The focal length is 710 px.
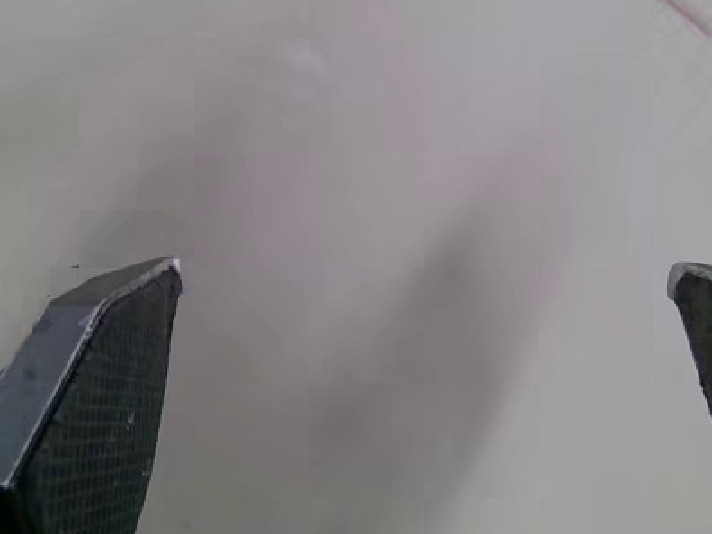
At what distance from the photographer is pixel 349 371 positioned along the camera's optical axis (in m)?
0.126

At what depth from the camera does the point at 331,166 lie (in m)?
0.141

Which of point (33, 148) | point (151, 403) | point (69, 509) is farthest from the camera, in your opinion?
point (33, 148)

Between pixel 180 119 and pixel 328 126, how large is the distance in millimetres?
30

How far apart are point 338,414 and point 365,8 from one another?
9.2 centimetres

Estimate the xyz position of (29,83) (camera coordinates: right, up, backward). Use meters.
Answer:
(-0.060, 0.034, -0.125)

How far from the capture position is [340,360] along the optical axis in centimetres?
12.6

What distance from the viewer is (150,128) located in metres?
0.130

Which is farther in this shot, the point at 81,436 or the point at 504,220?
the point at 504,220

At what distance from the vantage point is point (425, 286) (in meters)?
0.138

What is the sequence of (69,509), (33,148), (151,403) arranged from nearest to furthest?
(69,509) → (151,403) → (33,148)

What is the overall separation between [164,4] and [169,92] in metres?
0.022

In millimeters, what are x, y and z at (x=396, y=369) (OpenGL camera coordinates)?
(7, -18, -130)

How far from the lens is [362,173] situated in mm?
143

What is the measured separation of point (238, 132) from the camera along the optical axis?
137 mm

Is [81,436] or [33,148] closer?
[81,436]

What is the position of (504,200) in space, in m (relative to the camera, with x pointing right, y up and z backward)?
(0.031, 0.014, -0.151)

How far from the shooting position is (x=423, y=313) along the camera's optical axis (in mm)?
136

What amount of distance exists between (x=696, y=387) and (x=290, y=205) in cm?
8.6

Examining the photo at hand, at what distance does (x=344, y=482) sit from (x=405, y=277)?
0.040 meters

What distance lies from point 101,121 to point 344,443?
73 mm

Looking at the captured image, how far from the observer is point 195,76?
138 mm

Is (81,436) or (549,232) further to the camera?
(549,232)
